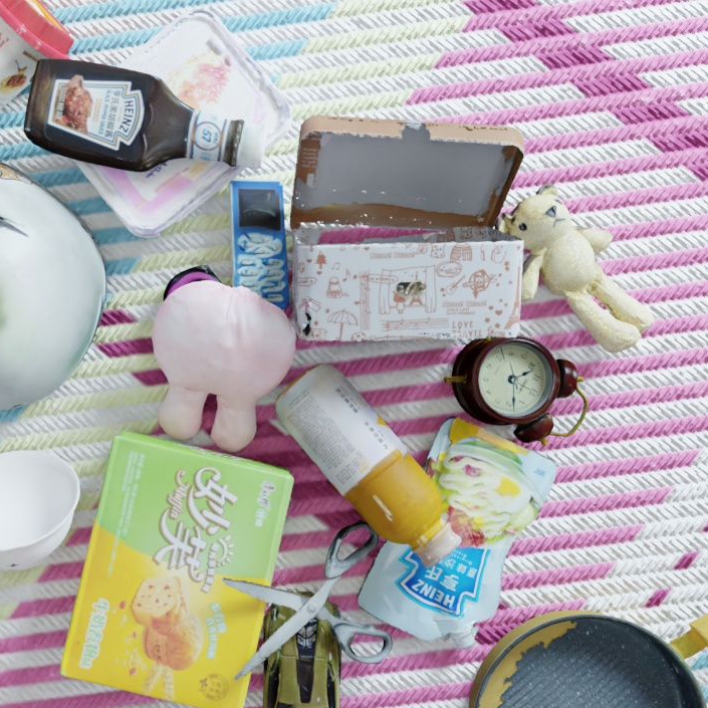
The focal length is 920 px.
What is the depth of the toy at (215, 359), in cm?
78.3
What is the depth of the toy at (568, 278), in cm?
78.9
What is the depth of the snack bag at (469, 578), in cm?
80.0
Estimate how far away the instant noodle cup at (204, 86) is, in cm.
80.7
